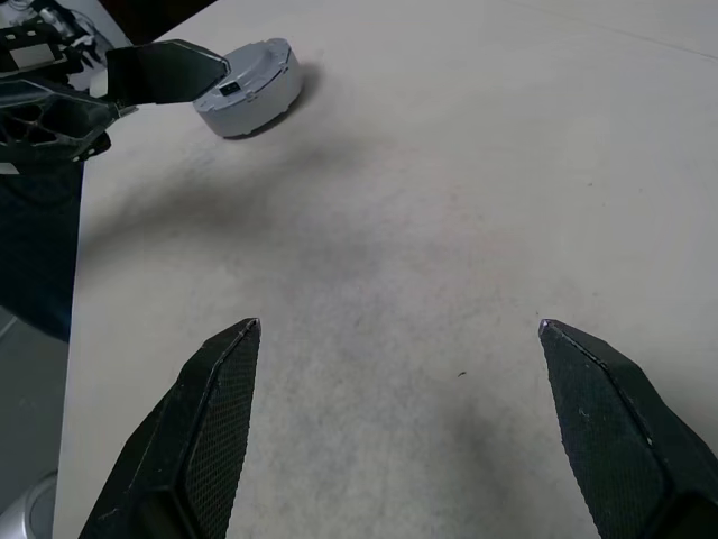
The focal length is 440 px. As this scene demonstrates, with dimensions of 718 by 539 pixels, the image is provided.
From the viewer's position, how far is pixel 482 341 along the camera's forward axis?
0.16 meters

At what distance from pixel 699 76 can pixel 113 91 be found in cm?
27.7

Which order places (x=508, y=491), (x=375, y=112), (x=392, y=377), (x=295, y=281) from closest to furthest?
(x=508, y=491) → (x=392, y=377) → (x=295, y=281) → (x=375, y=112)

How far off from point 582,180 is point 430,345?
0.322ft

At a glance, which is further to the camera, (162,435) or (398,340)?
(398,340)

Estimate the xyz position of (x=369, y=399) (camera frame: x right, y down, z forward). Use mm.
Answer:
(6, 49, 170)

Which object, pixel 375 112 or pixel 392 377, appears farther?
pixel 375 112

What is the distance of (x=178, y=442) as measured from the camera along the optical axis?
0.07 meters

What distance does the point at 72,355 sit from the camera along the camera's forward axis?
258mm

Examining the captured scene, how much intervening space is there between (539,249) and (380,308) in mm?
69

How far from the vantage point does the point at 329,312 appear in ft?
0.67

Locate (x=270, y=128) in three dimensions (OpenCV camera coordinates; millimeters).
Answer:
(-64, -110, 342)

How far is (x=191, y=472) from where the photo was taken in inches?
2.49

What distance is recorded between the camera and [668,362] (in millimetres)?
133

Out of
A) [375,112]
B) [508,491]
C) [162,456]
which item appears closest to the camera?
[162,456]

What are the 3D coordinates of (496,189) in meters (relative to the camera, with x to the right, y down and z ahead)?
(0.067, -0.038, 0.208)

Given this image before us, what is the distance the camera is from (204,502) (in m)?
0.07

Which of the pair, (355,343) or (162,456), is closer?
(162,456)

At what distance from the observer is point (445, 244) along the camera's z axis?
0.20 m

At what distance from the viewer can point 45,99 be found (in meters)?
0.16

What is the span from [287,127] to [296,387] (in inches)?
8.53

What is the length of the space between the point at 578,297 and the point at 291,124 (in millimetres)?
249

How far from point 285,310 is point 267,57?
0.711ft
